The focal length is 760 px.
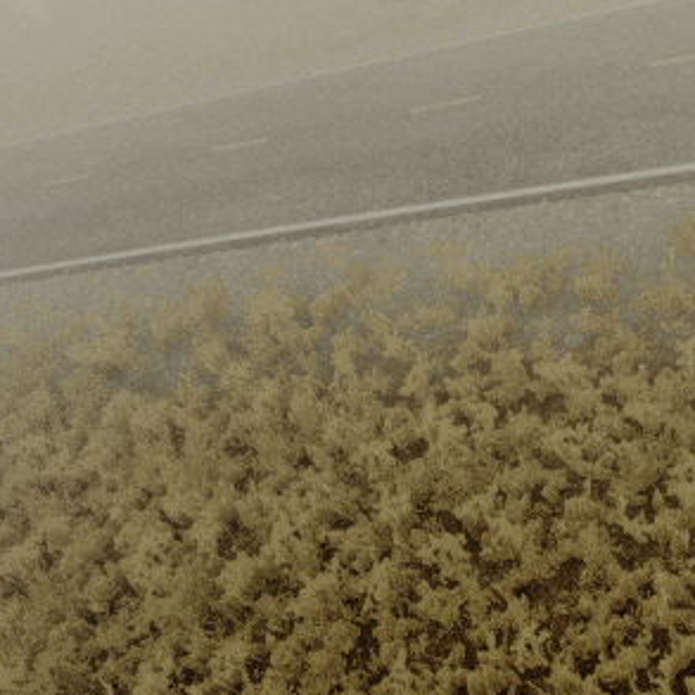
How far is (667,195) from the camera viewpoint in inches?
422

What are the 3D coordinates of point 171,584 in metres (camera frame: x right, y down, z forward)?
(-1.78, 2.52, 8.99)

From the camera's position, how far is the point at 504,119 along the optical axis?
14.0m

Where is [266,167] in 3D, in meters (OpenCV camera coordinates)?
(-1.57, -3.84, 16.42)

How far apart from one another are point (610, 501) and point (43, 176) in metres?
18.0

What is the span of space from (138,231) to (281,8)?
43.2ft

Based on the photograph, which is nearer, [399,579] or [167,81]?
[399,579]

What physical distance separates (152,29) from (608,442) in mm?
27659

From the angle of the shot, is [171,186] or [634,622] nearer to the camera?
[634,622]

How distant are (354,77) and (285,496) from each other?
1252 centimetres

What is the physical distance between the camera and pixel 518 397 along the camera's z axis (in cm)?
934

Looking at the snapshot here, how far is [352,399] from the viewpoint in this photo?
1037cm

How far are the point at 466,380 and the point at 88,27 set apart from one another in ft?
100

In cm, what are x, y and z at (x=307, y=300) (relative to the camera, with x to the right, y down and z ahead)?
(-53, -77, 1204)

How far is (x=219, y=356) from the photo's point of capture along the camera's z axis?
39.7 ft

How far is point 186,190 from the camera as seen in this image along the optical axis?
17072mm

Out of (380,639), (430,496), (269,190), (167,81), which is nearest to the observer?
(380,639)

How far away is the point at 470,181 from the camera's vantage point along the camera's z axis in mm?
12943

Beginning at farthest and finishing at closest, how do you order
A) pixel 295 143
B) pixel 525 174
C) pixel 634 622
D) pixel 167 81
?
pixel 167 81 > pixel 295 143 > pixel 525 174 > pixel 634 622

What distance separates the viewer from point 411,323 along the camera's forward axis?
36.2 ft

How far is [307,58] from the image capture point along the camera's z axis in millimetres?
21807

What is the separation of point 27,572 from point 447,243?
23.4 ft

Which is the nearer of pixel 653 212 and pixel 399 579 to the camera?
pixel 399 579
